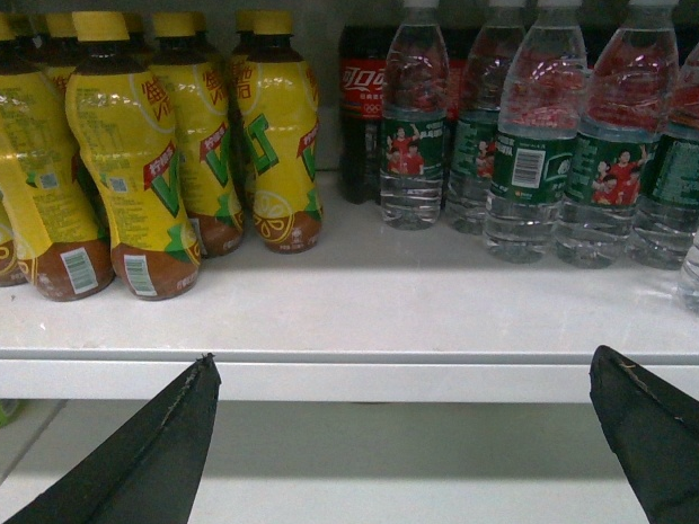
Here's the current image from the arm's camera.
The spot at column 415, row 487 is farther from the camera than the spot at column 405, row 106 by 7 cm.
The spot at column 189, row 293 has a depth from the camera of 38 cm.
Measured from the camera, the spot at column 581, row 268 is 42 cm away.
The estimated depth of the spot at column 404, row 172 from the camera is 46 cm.
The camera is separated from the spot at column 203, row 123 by 38 cm.
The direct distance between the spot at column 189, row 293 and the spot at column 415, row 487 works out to 33 cm.
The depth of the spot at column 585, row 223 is 40 cm.
